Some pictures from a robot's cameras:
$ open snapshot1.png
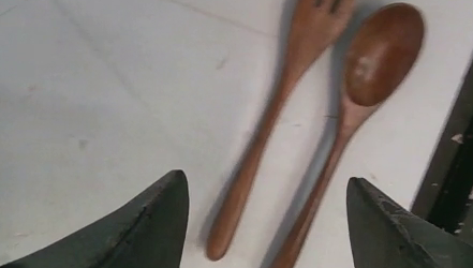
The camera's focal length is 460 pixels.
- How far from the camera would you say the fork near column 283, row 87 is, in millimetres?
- 211 mm
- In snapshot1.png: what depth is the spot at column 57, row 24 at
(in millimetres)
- 206 mm
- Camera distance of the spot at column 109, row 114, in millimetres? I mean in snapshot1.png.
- 218 mm
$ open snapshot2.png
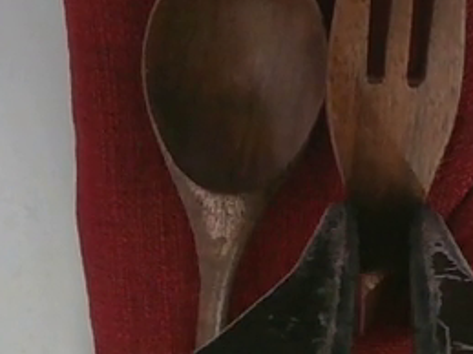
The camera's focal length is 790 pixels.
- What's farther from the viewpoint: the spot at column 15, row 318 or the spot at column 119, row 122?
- the spot at column 15, row 318
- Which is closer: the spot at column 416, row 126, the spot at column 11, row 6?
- the spot at column 416, row 126
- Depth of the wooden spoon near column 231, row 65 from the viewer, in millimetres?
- 147 mm
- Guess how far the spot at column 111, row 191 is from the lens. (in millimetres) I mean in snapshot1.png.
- 229 mm
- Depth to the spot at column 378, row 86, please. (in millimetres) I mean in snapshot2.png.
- 133 mm
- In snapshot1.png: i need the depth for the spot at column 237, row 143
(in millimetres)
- 224 mm
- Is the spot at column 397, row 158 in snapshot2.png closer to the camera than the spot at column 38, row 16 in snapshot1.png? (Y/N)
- Y
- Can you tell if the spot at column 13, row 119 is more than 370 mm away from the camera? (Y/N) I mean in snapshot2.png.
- N
